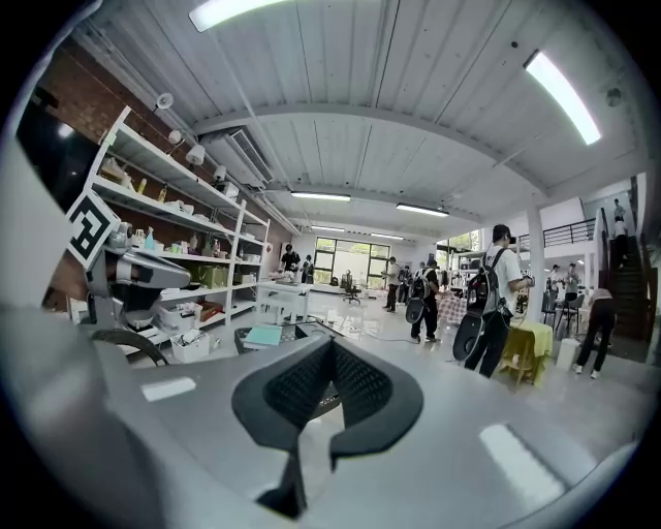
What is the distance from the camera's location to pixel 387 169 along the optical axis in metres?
2.390

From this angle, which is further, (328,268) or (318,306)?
(328,268)

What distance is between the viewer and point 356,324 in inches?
121.72

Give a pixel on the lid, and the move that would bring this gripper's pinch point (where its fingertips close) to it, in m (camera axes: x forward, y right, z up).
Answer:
(263, 334), offset (0.651, -0.378, -0.352)

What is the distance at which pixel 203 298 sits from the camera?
2.132 metres

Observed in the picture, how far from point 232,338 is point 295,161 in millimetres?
2965

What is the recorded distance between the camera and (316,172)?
272.5cm

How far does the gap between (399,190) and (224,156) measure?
3.253m

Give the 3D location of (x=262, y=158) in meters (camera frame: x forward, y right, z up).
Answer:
(2.357, -1.286, 1.812)

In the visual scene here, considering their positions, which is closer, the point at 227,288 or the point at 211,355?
the point at 211,355

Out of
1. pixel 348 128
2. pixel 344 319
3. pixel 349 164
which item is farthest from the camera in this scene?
pixel 344 319

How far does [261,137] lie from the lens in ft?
6.127

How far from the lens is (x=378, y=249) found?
536.4 centimetres

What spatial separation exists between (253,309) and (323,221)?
3.327 m

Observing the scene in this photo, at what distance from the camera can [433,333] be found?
2519 millimetres

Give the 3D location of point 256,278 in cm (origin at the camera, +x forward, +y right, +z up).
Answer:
(310.3, -166.4, -39.7)

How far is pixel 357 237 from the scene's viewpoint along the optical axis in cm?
542.5

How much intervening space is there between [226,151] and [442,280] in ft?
27.214
